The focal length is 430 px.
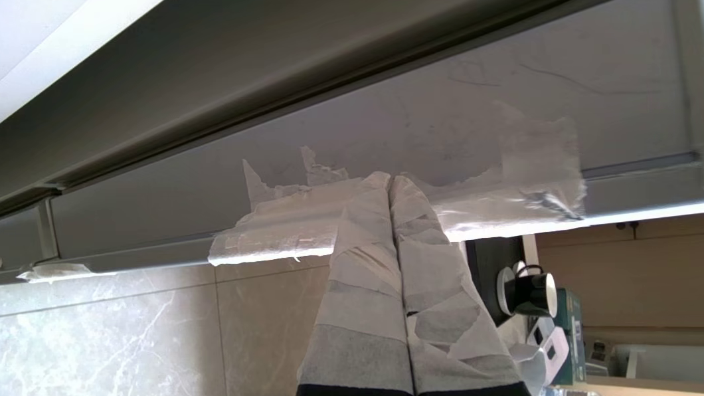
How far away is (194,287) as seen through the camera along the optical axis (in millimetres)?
1339

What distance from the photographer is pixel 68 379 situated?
3.349 ft

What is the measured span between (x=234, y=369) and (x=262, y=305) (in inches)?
9.43

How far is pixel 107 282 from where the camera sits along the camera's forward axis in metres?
1.13

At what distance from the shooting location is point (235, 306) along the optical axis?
4.736 ft

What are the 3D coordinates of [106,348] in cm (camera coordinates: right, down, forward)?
(-63.7, 39.1, 110.1)

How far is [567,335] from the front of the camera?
106.8cm

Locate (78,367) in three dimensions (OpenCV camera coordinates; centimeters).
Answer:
(-67.3, 41.8, 104.1)

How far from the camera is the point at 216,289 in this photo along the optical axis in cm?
139.9

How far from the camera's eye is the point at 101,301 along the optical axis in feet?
3.66

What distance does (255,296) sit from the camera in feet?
4.99

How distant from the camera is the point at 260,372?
1467 mm

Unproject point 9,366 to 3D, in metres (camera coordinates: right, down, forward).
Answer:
(-0.762, 0.375, 0.939)
